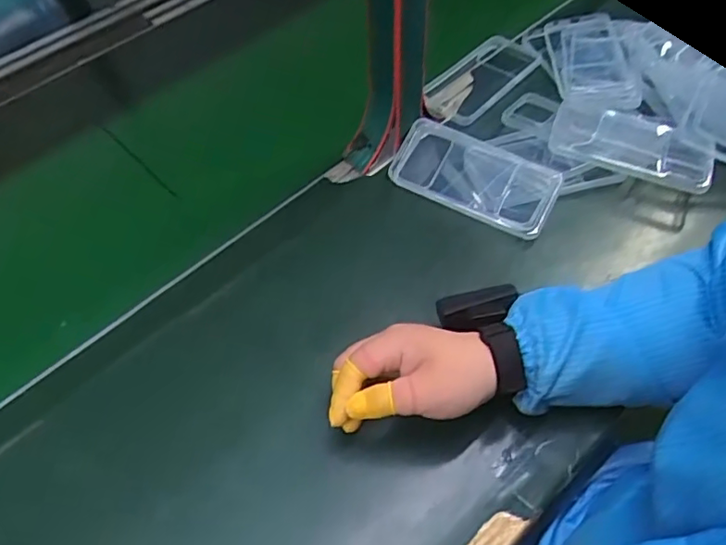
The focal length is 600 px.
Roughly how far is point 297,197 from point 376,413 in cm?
31.8

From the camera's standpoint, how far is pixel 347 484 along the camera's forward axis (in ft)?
1.693

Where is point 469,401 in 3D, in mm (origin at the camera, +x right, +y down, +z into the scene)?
(82, 100, 467)

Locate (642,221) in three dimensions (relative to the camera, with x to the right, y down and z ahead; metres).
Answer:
(0.311, -0.056, 0.672)

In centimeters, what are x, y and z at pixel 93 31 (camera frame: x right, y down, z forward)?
(-43.8, -39.1, 97.8)

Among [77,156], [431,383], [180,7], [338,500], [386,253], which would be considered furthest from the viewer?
[180,7]

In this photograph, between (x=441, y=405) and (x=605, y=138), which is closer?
(x=441, y=405)

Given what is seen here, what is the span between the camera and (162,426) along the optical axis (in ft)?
1.748

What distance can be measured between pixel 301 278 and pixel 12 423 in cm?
29.6

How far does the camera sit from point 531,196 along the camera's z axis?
66.5 centimetres

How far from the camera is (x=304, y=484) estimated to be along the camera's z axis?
1.692ft

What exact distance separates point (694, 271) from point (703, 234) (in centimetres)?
20.0

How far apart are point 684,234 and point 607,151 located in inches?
4.92

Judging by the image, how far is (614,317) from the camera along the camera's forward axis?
0.489 meters

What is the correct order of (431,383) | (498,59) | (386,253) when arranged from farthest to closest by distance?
(498,59)
(386,253)
(431,383)

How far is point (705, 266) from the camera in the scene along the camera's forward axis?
19.59 inches

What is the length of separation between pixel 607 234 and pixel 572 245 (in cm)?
4.4

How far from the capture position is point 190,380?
561 mm

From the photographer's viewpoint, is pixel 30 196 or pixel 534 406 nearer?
pixel 534 406

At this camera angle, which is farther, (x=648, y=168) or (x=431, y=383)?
(x=648, y=168)

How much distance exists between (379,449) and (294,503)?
0.085 meters

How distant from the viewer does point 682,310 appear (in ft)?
1.593

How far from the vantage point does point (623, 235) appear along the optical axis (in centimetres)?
66.8
